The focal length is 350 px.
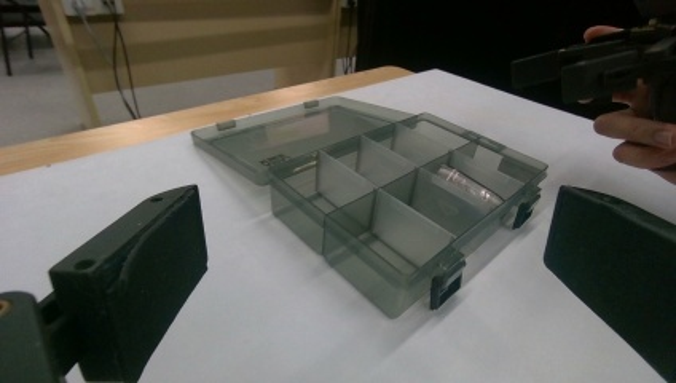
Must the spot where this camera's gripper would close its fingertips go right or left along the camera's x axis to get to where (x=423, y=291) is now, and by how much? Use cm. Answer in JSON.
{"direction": "right", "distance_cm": 4.1}

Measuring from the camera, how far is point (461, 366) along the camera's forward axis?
182 mm

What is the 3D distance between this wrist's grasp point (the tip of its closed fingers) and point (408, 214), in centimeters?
11.7

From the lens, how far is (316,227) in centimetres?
22.7

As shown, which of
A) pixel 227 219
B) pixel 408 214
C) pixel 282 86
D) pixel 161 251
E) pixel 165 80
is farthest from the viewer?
pixel 282 86

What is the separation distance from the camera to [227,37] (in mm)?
1485

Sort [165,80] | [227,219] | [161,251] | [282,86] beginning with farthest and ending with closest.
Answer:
[282,86], [165,80], [227,219], [161,251]

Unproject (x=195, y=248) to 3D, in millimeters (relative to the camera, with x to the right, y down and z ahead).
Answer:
(-32, 13, 78)

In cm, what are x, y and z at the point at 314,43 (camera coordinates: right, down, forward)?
(-11.1, -75.3, 176.8)

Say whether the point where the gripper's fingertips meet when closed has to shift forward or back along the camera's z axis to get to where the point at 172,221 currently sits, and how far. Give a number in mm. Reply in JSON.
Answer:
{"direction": "back", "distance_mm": 44}

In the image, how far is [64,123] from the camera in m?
1.77

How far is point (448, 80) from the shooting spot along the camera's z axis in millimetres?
589

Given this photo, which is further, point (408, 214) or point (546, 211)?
point (546, 211)

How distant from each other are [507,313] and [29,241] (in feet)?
1.02

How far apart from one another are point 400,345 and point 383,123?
0.27 m

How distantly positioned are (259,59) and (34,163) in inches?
56.19

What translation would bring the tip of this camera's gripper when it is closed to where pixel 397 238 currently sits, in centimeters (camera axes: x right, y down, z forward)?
(3.1, 2.6, 12.0)

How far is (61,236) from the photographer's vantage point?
0.760ft

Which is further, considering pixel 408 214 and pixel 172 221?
pixel 408 214

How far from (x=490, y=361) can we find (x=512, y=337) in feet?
0.08

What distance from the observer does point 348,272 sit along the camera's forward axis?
0.711ft

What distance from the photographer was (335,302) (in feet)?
0.69

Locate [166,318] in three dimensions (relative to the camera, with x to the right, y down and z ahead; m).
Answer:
(-0.034, 0.025, 0.068)

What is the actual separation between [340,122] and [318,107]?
0.04m

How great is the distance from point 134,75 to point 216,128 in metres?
1.23

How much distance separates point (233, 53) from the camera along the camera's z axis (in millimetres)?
1537

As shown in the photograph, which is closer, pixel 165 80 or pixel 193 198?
pixel 193 198
